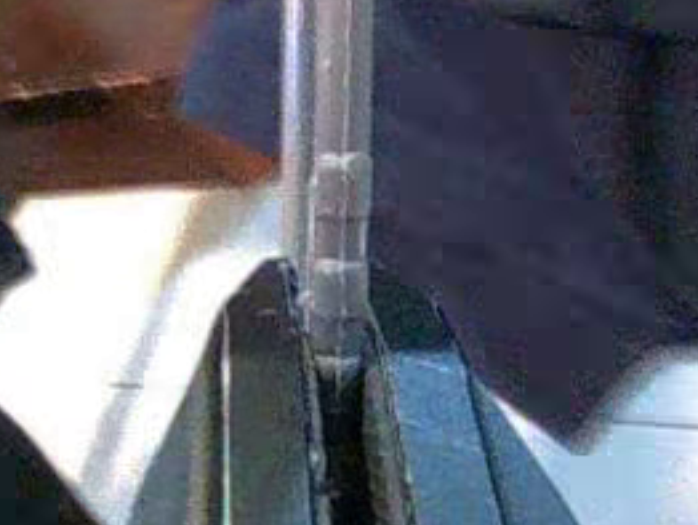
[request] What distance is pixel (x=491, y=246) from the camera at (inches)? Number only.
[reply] 12.6
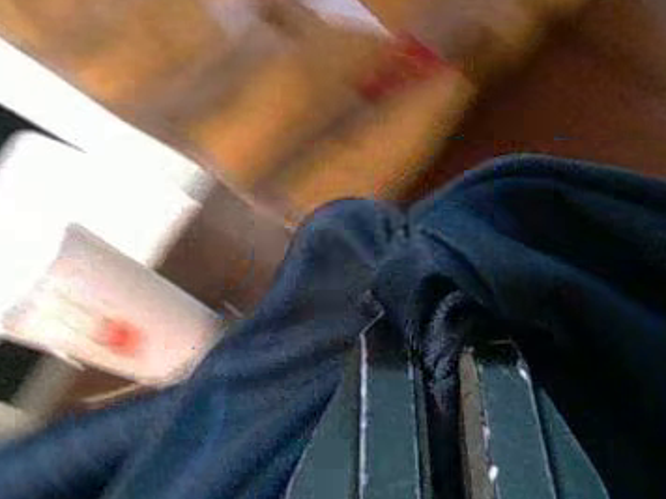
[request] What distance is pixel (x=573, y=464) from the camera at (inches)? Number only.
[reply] 2.9
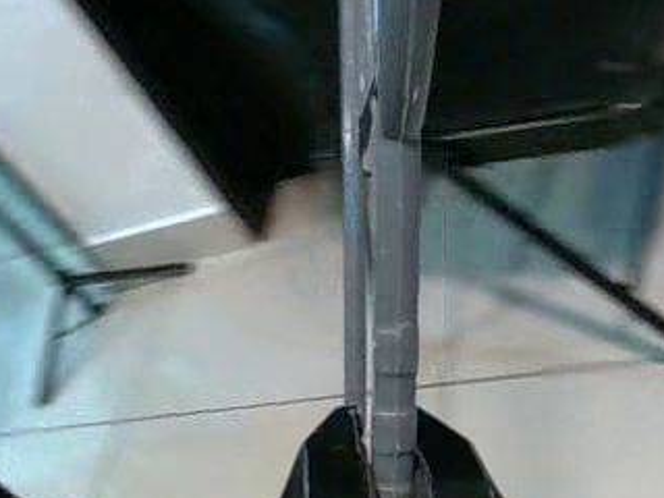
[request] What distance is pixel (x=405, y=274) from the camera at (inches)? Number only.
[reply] 3.2
